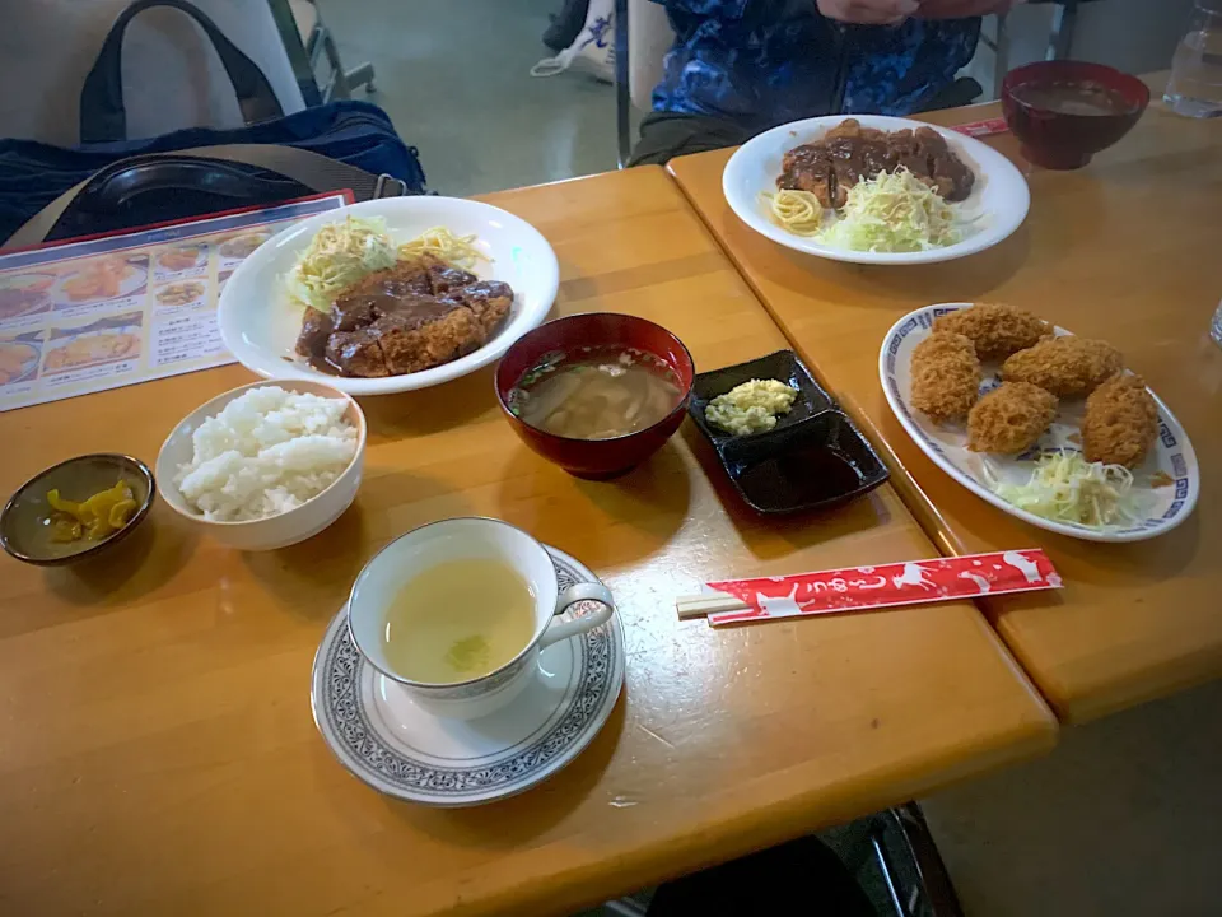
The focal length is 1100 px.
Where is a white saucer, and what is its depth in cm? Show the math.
Position in the image: (467, 744)
Edge pixels: (325, 739), (618, 690)
Size in pixels = sqrt((618 - 325)^2 + (739 - 690)^2) = 297 px
Actual size: about 14.1 cm
Distance = focal length * actual size / size in pixels = 1100 * 14.1 / 297 = 52.2 cm
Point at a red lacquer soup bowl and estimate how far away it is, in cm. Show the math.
Position in the image: (596, 338)
Edge pixels: (497, 391), (690, 386)
Size in pixels = sqrt((690 - 497)^2 + (391 - 386)^2) = 193 px
Actual size: about 11.5 cm
Distance = focal length * actual size / size in pixels = 1100 * 11.5 / 193 = 65.5 cm
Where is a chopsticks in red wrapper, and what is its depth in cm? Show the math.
Position in the image: (871, 587)
Edge pixels: (676, 606), (1054, 568)
Size in pixels = sqrt((1054 - 676)^2 + (606 - 568)^2) = 380 px
Actual size: about 20.0 cm
Distance = focal length * actual size / size in pixels = 1100 * 20.0 / 380 = 57.9 cm
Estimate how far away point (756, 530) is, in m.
0.62
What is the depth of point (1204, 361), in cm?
71.4
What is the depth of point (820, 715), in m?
0.54
